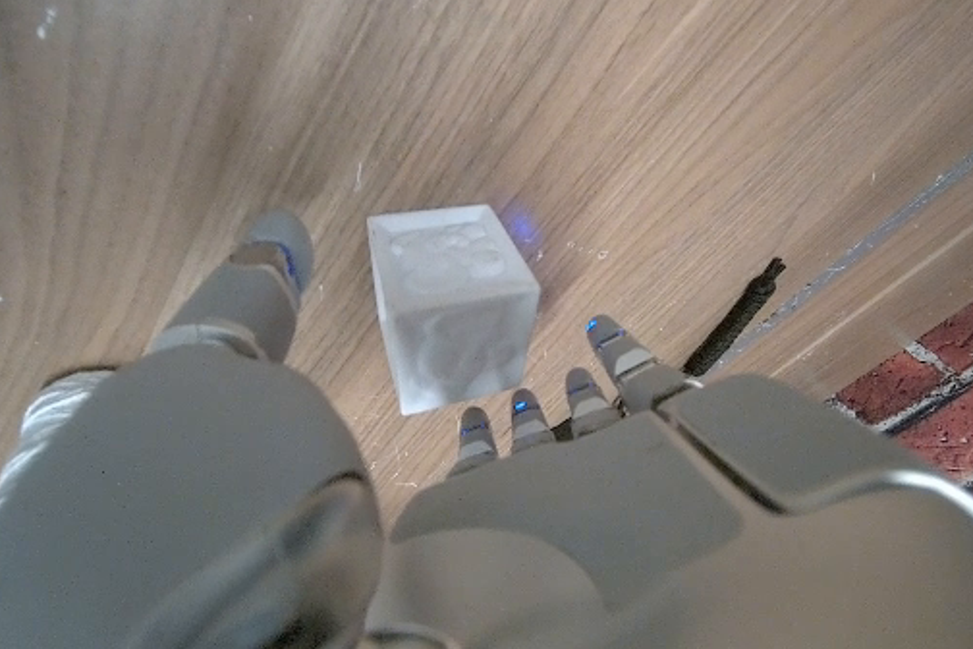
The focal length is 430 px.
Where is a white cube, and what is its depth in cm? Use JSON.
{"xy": [456, 290], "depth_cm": 14.0}
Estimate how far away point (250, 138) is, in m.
0.136
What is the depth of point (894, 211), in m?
0.280
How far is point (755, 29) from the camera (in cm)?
16.5
